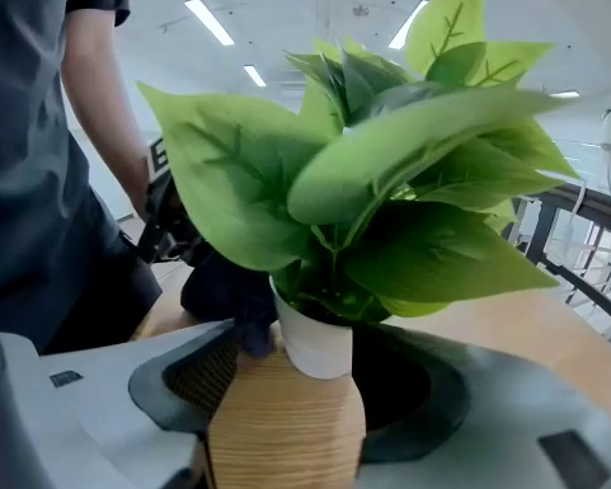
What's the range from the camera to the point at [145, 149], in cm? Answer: 17.4
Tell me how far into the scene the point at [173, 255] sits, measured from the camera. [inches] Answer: 7.6
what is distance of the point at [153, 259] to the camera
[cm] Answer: 17.1
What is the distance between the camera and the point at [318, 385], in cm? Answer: 17.3
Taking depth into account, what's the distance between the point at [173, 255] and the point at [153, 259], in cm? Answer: 2.5
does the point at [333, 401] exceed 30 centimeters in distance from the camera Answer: No.
